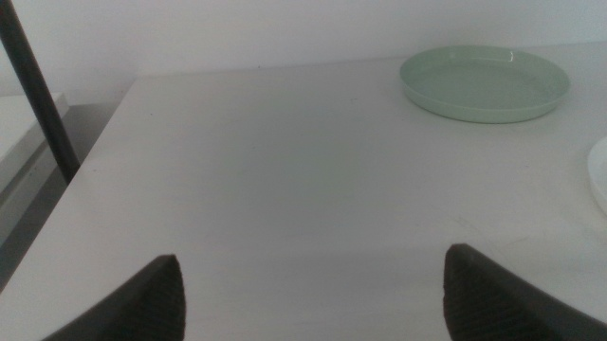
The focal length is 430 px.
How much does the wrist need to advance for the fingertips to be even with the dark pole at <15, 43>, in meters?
Around 0.265 m.
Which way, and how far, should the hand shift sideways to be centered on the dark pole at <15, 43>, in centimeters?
Left by 23.8 cm.
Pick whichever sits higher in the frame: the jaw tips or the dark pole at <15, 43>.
The dark pole at <15, 43>.
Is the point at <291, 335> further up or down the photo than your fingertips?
Down.
